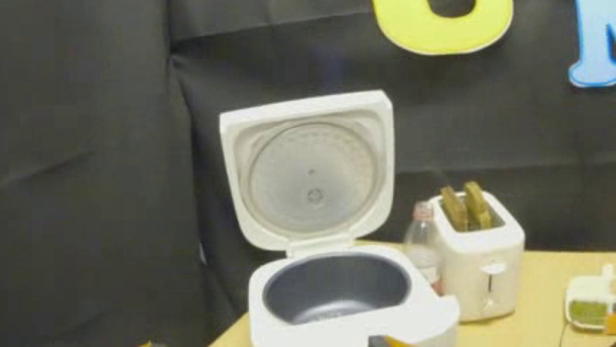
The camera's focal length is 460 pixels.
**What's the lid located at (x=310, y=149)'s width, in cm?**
24.9 centimetres

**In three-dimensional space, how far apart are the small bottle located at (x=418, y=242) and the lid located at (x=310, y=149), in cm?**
24.9 centimetres

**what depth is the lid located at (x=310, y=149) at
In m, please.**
0.674 metres

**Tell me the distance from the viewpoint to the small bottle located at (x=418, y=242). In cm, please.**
69.6 centimetres

